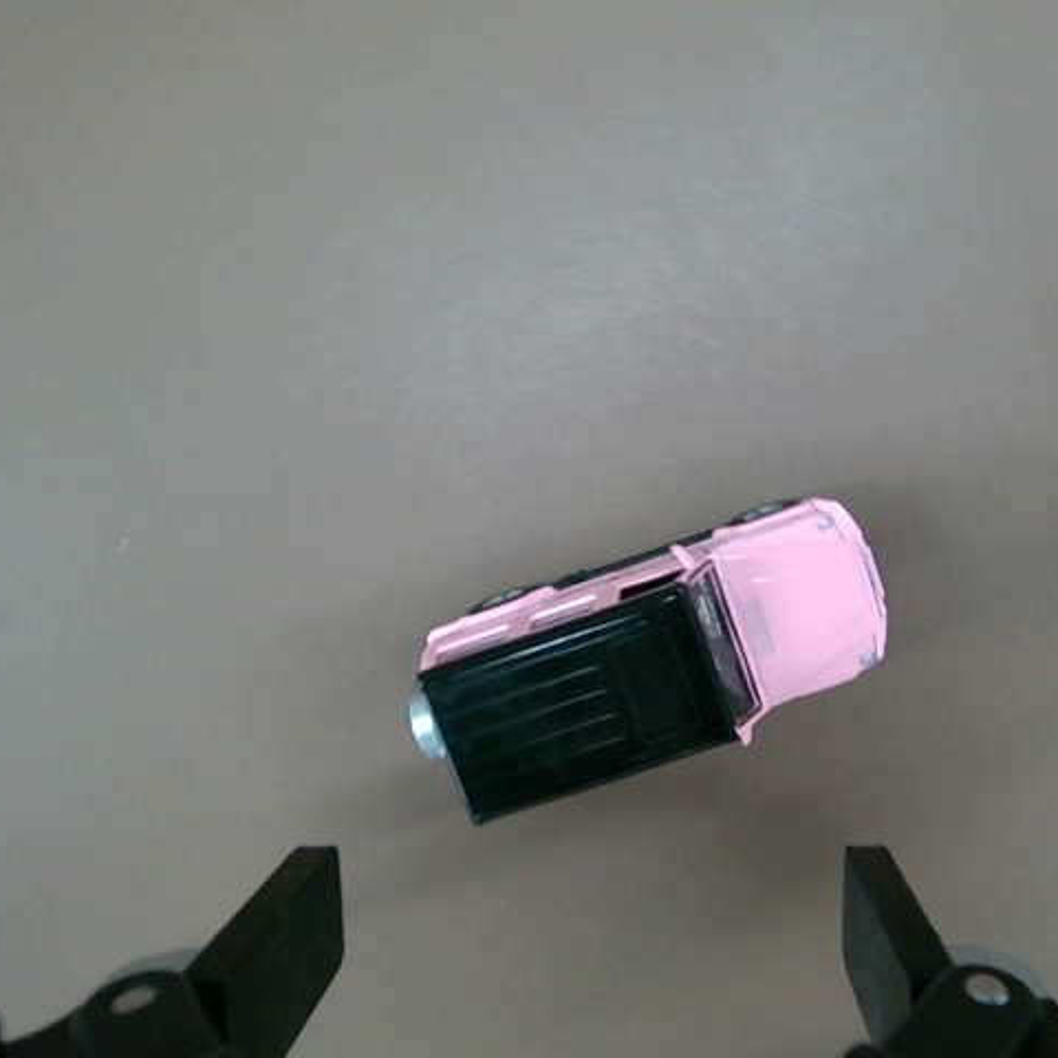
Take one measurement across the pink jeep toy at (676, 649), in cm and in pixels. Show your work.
Real size ≈ 12.9 cm
Opposite edges: (415, 736), (879, 582)
Size in pixels = √((879 - 415)² + (736 - 582)²) = 489 px
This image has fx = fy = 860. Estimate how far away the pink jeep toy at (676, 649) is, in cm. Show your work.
Depth = focal length × real size / size in pixels = 860 × 12.9 / 489 = 22.7 cm
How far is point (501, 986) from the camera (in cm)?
27.4
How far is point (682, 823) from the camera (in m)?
0.27
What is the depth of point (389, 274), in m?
0.24
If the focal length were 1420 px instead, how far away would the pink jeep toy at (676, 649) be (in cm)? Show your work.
Depth = focal length × real size / size in pixels = 1420 × 12.9 / 489 = 37.5 cm
